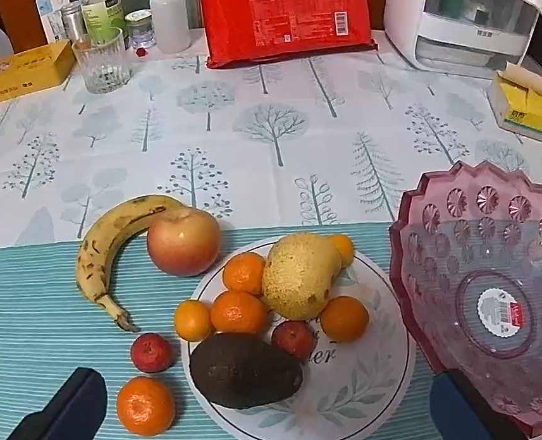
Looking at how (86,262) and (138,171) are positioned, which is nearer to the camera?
(86,262)

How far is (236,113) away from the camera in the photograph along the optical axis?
20.05 inches

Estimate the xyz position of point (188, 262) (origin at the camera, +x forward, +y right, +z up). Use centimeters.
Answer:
(32.2, -6.9, -3.5)

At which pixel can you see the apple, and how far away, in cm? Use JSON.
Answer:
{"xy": [183, 242], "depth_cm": 31.6}

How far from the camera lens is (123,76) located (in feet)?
1.84

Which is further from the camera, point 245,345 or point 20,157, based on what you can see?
point 20,157

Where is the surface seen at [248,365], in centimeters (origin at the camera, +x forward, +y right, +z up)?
(25.4, -1.6, -9.9)

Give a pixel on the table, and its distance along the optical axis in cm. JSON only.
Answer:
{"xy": [267, 131], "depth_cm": 48.5}

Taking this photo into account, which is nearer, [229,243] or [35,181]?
[229,243]

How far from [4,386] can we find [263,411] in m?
0.24

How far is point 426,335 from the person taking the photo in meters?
0.25

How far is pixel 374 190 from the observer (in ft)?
1.40

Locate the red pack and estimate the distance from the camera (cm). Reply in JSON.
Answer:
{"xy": [286, 2], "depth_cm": 53.6}

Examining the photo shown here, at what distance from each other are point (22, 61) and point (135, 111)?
30.4cm

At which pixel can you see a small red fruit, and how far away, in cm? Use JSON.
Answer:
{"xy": [152, 353], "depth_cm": 27.8}

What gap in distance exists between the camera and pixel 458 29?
1.723ft

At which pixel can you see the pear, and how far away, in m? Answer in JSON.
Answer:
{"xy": [302, 277], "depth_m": 0.284}

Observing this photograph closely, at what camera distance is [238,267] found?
1.055ft

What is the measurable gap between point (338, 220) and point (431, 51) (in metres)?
0.41

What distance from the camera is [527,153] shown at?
0.49m

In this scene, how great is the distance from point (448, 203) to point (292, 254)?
0.582 feet

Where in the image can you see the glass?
[106, 62]

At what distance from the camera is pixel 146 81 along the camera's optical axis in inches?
22.45
